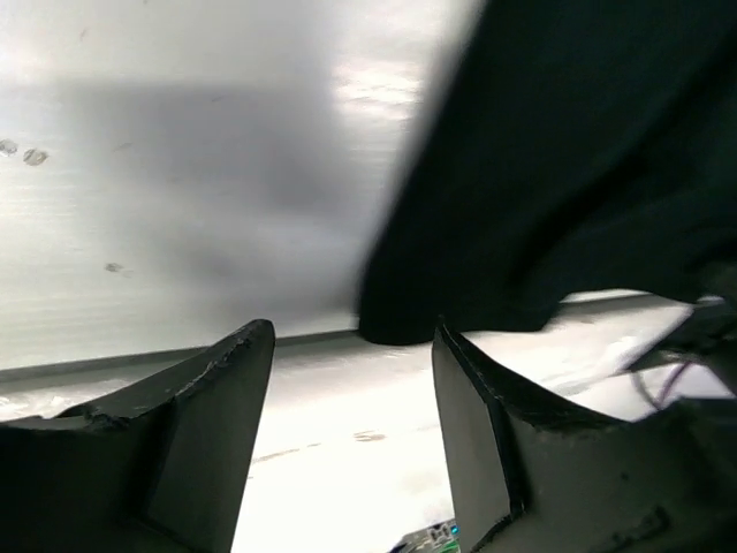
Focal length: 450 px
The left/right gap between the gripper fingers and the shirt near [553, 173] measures 71 millimeters to the right.
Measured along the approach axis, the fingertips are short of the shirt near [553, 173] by 49 millimeters.
